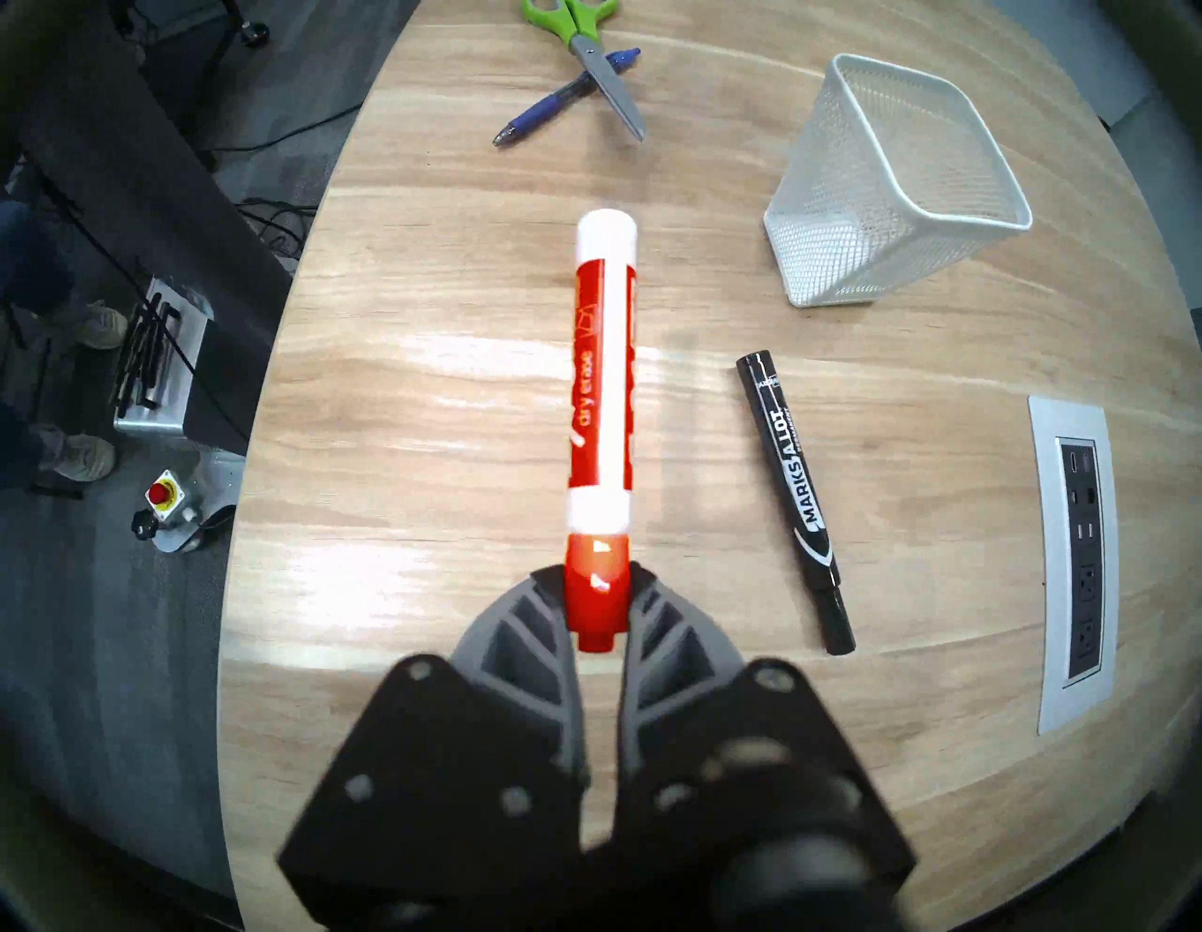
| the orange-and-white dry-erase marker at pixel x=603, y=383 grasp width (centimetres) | 1.5 |
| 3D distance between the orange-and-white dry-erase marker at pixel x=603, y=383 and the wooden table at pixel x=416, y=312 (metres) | 0.170 |
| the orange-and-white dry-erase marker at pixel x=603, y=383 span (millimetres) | 117 |
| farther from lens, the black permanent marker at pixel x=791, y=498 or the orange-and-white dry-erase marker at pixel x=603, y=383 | black permanent marker |
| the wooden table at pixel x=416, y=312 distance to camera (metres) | 0.240 |
